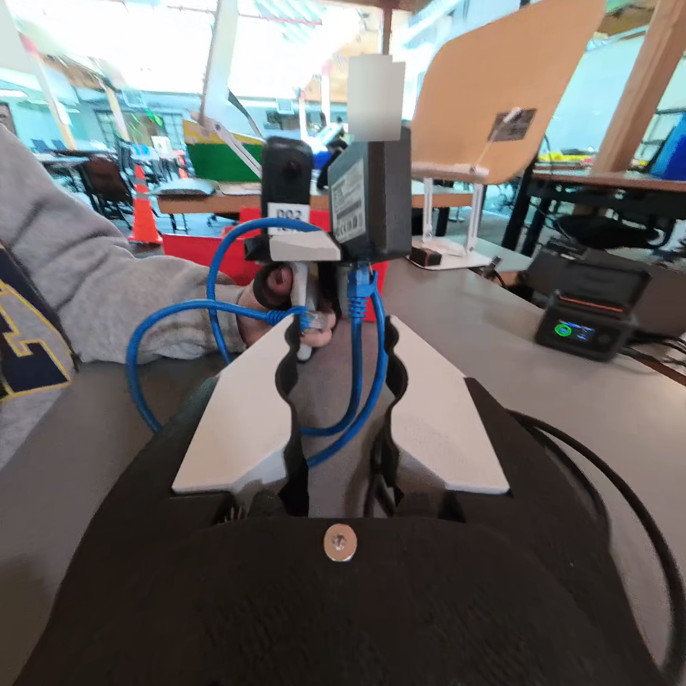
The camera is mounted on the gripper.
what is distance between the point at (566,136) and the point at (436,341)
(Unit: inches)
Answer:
approx 194.4in
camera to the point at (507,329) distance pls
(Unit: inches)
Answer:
That's 14.6in.
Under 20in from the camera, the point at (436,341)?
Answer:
Yes.
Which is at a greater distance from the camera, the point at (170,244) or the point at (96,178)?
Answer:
The point at (96,178), by depth.
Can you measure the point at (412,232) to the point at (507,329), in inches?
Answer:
Approximately 23.4in.
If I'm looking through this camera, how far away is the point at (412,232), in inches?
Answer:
It's roughly 34.3in from the lens.
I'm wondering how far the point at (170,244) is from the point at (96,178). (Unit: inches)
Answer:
Straight line: 167.7in.
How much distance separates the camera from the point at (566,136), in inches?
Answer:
Somewhere near 141.6in.
